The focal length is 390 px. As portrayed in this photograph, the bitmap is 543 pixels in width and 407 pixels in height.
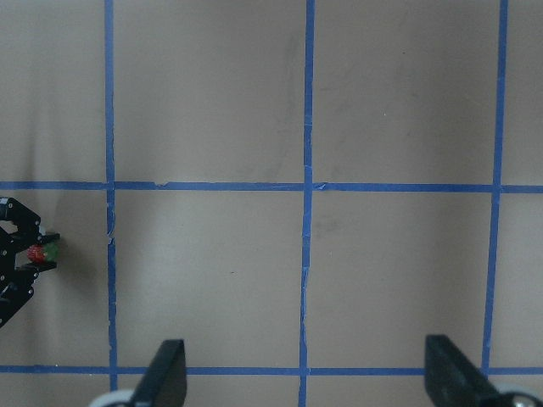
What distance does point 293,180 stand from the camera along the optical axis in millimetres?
484

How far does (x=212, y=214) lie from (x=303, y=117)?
162 millimetres

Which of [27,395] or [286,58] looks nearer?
[286,58]

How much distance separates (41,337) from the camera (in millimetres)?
499

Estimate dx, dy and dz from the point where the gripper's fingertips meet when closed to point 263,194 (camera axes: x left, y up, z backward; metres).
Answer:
(0.024, 0.070, -0.325)

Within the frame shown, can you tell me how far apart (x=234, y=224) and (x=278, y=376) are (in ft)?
0.68

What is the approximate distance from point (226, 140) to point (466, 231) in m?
0.32

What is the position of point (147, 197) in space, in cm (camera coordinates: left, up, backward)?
(15.4, 1.0, -48.5)

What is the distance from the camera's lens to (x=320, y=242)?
491mm

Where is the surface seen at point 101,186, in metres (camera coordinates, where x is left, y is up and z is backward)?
(0.210, 0.023, -0.483)

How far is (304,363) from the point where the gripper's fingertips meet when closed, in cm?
37.5

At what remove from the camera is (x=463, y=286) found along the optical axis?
0.50 metres

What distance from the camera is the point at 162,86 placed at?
474 mm

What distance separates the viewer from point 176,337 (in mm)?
501

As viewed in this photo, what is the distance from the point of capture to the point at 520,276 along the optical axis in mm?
497

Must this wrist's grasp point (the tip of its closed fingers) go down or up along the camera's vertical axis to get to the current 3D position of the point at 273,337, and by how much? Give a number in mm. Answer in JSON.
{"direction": "down", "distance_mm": 112}

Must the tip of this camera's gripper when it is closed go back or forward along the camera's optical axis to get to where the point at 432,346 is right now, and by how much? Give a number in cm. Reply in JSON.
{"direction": "back", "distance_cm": 2.2}

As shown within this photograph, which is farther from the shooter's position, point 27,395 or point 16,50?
point 27,395

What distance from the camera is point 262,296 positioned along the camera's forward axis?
49.7 cm

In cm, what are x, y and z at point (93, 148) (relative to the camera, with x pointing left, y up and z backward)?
(21.8, 6.8, -47.9)

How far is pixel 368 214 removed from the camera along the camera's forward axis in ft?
1.60

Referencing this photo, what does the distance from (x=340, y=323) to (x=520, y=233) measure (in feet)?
0.83

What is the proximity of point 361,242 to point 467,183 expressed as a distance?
0.491ft

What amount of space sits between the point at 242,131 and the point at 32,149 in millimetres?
256
